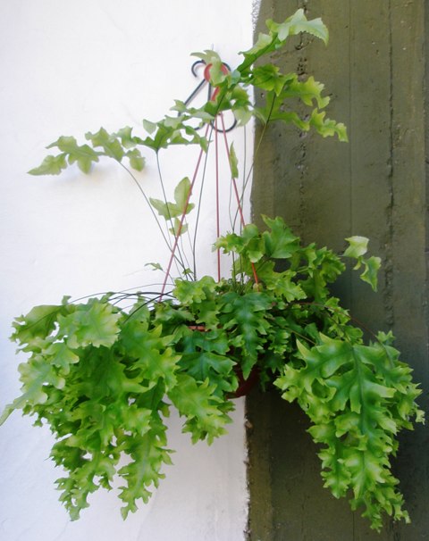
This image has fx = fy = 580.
the plant hanger cord at pixel (216,184) distance to camera:
112.8 cm
distant one of the thin dark stem at pixel (200,199), the light green foliage at pixel (218,323):
the thin dark stem
greater longest dimension the thin dark stem at pixel (200,199) vs the light green foliage at pixel (218,323):
the light green foliage
